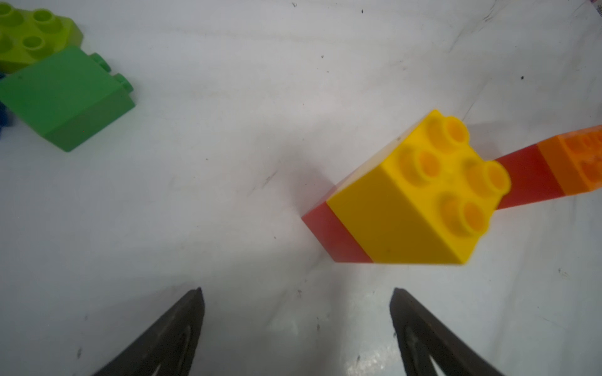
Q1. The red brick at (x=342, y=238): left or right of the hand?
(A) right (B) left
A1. (A)

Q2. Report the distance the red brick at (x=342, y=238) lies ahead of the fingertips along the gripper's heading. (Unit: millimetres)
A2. 10 mm.

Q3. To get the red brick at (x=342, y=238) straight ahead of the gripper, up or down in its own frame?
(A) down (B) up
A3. (B)

